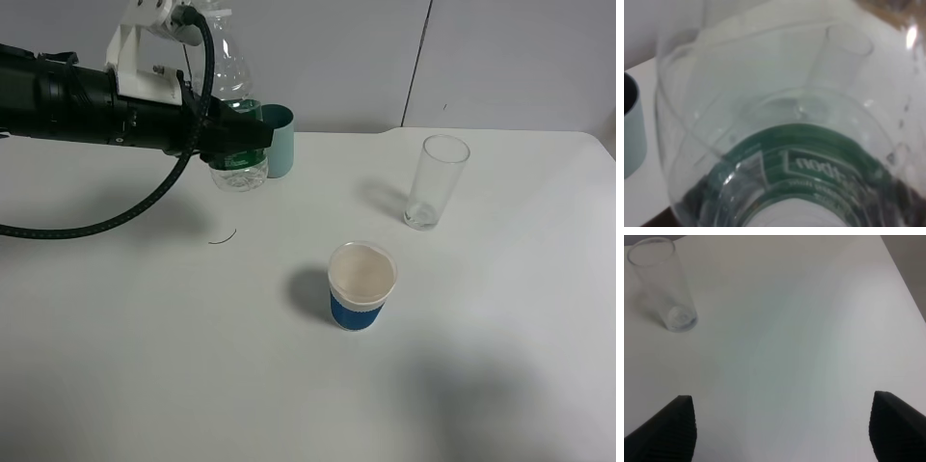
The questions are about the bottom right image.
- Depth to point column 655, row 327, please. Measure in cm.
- The camera is 46.9 centimeters from point column 655, row 327.
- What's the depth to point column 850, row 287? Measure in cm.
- Maybe 56.5 centimeters.
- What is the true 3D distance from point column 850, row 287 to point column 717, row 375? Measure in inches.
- That's roughly 14.6 inches.
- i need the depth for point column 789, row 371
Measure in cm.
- About 41.4 centimeters from the camera.
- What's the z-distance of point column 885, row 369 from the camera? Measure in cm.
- 42.2 centimeters.
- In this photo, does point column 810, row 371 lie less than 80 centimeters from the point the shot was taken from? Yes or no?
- yes
